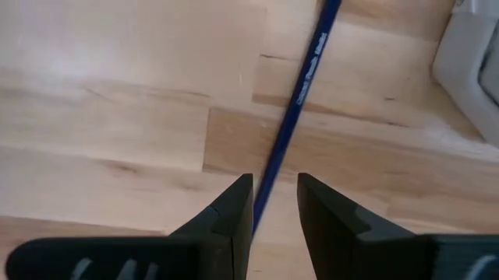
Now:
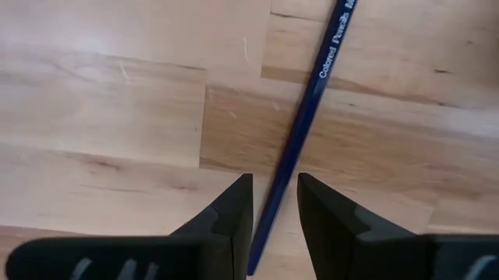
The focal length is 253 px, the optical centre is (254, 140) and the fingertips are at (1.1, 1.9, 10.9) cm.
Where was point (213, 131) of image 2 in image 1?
[214, 142]
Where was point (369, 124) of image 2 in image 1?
[336, 138]
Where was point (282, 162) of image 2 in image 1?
[268, 167]
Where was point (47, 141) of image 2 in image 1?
[77, 149]
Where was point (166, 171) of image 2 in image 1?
[175, 174]
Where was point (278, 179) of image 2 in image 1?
[264, 181]
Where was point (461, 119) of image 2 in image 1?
[406, 135]
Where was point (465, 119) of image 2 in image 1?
[408, 135]
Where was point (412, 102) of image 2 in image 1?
[368, 121]
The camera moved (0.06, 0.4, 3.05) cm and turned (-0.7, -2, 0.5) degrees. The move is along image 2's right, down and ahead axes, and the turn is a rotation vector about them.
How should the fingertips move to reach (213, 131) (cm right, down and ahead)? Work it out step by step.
Match in image 1: (214, 142)
Lens distortion: small
Without the rotation = (214, 142) rotated by (0.7, 2, -0.5) degrees = (223, 139)
Parallax in x = 223 - 213 = 10 px
Pixels from centre = 223 - 254 = -31 px
Depth = (focal length · move right - pixels from centre · move ahead) / parallax = (253 · 0.06 - (-31) · 3.05) / 10 = (15.18 - (-94.55)) / 10 = 109.73 / 10 = 11.0 cm
Right of the camera = (x - centre x) · depth / focal length = (213 - 254) · 11.0 / 253 = -1.8 cm
Down from the camera = (y - centre y) · depth / focal length = (131 - 140) · 11.0 / 253 = -0.4 cm
From the fingertips = (right, down, depth) - fingertips = (-1.8, -0.4, 11.0) - (1.1, 1.9, 10.9) = (-2.9, -2.3, 0.1) cm
Between the fingers? no
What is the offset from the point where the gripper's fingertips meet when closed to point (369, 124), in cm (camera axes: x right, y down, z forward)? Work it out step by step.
Match in image 1: (336, 138)
Lens distortion: small
Without the rotation = (336, 138) rotated by (0.7, 2, -0.5) degrees = (346, 134)
Parallax in x = 346 - 369 = -23 px
Pixels from centre = 346 - 254 = 92 px
Depth = (focal length · move right - pixels from centre · move ahead) / parallax = (253 · 0.06 - 92 · 3.05) / (-23) = (15.18 - 280.6) / (-23) = -265.42 / (-23) = 11.5 cm
Right of the camera = (x - centre x) · depth / focal length = (369 - 254) · 11.5 / 253 = 5.2 cm
Down from the camera = (y - centre y) · depth / focal length = (124 - 140) · 11.5 / 253 = -0.7 cm
From the fingertips = (right, down, depth) - fingertips = (5.2, -0.7, 11.5) - (1.1, 1.9, 10.9) = (4.1, -2.6, 0.6) cm
Between the fingers? no
